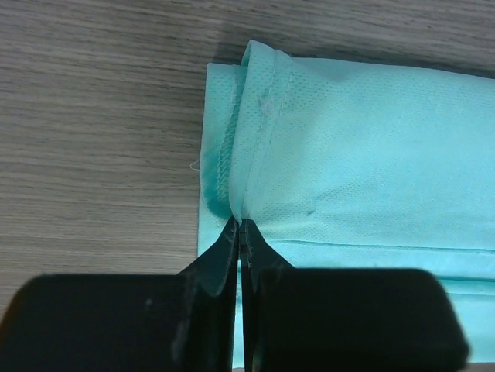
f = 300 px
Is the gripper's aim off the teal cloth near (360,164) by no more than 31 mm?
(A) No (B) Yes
A
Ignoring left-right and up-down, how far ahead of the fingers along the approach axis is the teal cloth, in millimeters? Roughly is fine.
18 mm.
